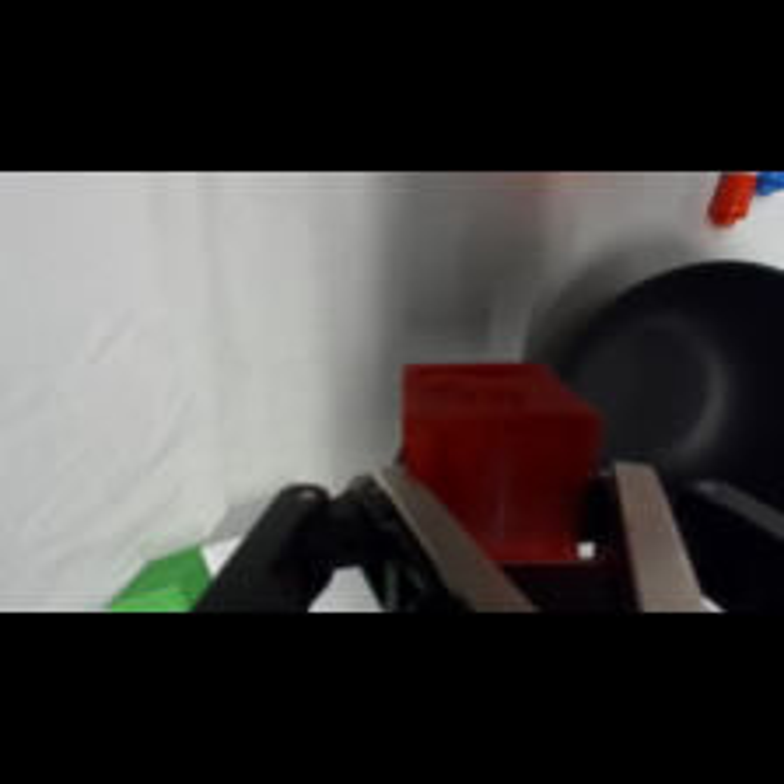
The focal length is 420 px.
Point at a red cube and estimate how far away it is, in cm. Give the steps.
Position in the image: (509, 449)
Endpoints: (407, 463), (593, 463)
Span in the image = 593 - 407 = 186 px
Physical span: about 5.1 cm
Distance from the camera = focal length * physical span / span in the image = 420 * 5.1 / 186 = 11.5 cm
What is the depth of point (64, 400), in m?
0.309
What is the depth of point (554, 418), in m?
0.112
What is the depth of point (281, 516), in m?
0.101
